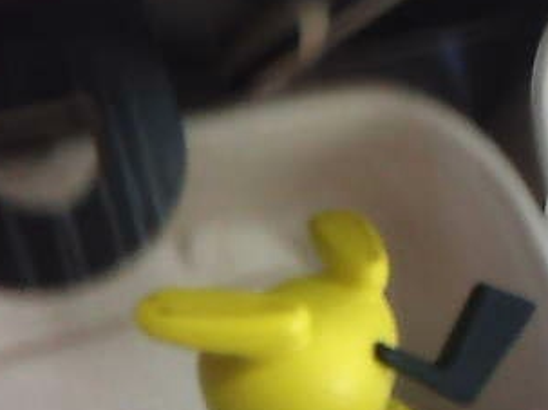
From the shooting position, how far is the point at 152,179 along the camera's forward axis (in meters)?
0.10

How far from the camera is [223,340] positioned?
8.2 centimetres

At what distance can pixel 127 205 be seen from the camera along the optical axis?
103mm

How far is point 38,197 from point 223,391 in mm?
34

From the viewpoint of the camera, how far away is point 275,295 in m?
0.09

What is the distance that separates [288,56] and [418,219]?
0.200 ft

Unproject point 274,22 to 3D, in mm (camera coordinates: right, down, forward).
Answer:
(0, -25, 113)

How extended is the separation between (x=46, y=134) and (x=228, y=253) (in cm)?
8.0

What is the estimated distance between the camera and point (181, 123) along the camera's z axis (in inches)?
4.18

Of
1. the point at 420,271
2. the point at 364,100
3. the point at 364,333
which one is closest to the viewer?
the point at 364,333

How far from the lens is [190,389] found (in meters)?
0.18

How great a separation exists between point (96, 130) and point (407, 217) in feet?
0.27

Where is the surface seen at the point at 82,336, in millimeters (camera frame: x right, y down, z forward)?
(-36, 25, 169)

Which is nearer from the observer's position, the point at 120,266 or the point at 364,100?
the point at 120,266

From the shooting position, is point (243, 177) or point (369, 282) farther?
point (243, 177)

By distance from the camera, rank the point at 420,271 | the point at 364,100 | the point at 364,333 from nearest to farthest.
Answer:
the point at 364,333, the point at 364,100, the point at 420,271

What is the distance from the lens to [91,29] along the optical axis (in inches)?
4.00

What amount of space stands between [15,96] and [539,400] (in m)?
0.12

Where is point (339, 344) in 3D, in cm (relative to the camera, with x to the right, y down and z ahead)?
(0.7, 1.4, 8.6)

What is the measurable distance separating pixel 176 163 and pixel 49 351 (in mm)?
76

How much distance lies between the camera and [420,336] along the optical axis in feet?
0.58

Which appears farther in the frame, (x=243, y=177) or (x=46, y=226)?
(x=243, y=177)

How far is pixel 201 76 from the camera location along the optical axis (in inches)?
5.19
